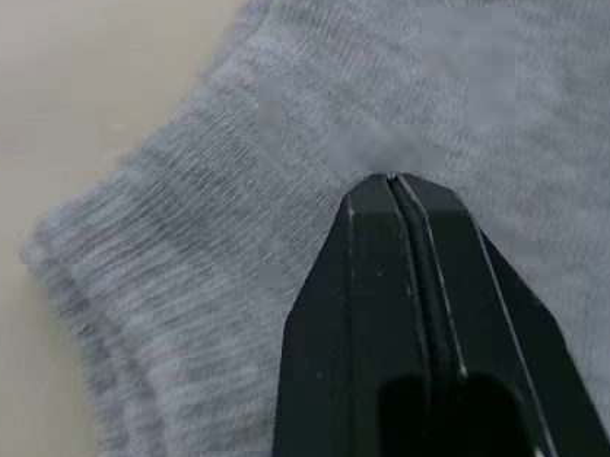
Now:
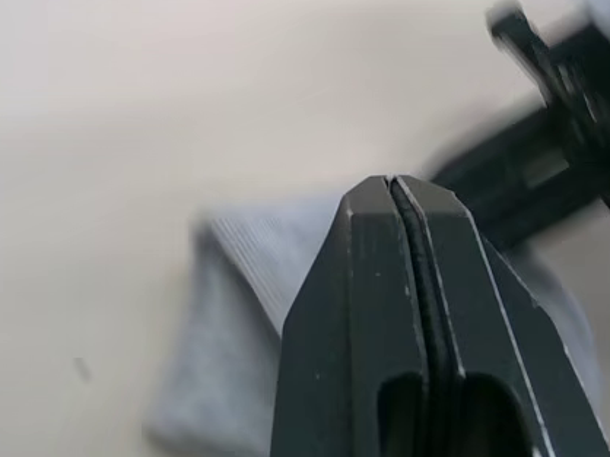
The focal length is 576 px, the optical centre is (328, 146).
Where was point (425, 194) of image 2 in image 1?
on the gripper
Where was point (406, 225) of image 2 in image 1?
on the gripper
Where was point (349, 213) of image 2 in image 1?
on the gripper
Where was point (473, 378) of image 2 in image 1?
on the gripper
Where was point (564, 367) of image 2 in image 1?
on the gripper
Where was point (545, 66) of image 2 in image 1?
moved
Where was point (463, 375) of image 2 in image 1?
on the gripper
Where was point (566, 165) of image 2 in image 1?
moved
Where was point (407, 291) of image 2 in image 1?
on the gripper
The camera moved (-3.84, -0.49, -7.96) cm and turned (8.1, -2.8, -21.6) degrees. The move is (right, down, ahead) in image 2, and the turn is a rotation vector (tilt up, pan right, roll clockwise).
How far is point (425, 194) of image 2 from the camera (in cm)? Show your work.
Match in image 1: it moves with the camera, so can't triangulate
Depth ≈ 8.2 cm
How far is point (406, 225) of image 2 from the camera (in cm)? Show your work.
Match in image 1: it moves with the camera, so can't triangulate
Depth ≈ 7.5 cm
